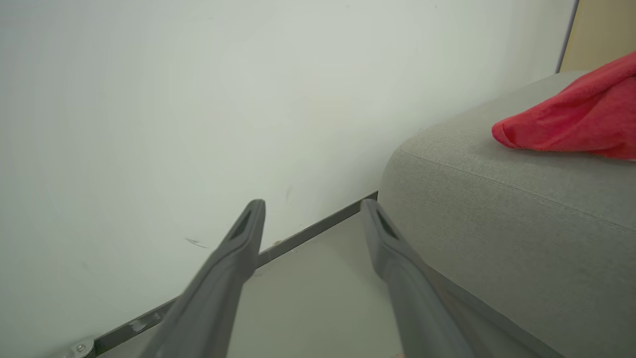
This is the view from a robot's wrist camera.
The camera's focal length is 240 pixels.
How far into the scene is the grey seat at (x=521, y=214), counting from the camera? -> 34 cm.
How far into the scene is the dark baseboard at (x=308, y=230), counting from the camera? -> 81 cm.
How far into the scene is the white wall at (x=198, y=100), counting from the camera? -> 51 cm.
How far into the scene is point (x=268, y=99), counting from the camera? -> 59 cm.
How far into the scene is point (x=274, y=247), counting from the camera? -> 76 cm.
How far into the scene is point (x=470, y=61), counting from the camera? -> 100 cm.
